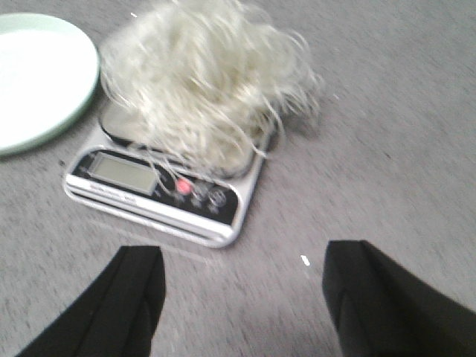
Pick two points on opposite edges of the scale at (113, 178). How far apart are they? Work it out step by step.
Actual size: about 15.3 cm
Edges: (82, 148), (248, 206)
Apparent size = sqrt((248 - 82)^2 + (206 - 148)^2) = 176 px
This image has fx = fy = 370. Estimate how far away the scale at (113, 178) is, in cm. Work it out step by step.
Distance = focal length * actual size / apparent size = 370 * 15.3 / 176 = 32.2 cm
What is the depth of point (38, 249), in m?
0.293
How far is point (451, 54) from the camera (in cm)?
44.3
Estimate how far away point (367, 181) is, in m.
0.340
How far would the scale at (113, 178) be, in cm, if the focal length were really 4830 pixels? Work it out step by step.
Distance = focal length * actual size / apparent size = 4830 * 15.3 / 176 = 419.9 cm
